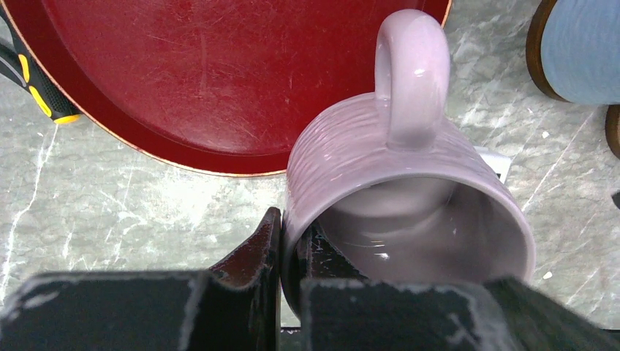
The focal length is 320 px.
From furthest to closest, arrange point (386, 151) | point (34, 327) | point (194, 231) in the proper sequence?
point (194, 231), point (386, 151), point (34, 327)

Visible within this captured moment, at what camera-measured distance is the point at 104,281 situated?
34mm

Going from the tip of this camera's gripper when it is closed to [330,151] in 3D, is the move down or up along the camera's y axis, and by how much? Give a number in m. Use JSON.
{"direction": "up", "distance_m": 0.027}

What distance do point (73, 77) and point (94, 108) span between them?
26 mm

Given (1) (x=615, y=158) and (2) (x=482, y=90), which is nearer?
(2) (x=482, y=90)

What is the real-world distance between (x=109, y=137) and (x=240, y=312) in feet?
0.876

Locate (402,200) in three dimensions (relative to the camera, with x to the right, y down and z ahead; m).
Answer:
(0.048, 0.012, 0.164)

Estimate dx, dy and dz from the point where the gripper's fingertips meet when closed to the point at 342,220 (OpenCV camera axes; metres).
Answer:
(0.024, 0.005, 0.018)

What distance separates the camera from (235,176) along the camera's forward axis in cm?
25.0

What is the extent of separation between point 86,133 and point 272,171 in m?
0.156

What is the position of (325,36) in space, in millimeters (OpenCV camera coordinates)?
(13, -108, 241)

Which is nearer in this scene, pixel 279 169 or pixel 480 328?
pixel 480 328

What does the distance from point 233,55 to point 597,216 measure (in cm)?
38.5

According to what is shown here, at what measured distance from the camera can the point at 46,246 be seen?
0.285 m

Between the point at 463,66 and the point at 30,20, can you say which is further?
the point at 463,66

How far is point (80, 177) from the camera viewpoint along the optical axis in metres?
0.266

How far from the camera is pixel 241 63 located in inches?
9.57

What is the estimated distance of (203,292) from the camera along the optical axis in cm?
3.3

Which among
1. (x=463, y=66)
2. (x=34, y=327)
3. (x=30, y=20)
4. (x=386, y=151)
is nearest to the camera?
(x=34, y=327)

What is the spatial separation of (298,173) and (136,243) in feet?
0.766

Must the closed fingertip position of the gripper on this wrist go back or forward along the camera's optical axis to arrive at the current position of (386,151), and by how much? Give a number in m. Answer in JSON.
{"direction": "back", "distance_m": 0.043}

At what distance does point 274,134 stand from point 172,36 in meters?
0.105

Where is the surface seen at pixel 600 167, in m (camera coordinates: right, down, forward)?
(0.281, -0.010, 0.301)

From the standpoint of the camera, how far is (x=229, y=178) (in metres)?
0.276

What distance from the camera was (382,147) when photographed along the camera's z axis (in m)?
0.108

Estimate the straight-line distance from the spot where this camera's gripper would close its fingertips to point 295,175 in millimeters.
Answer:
27

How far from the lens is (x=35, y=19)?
0.705ft
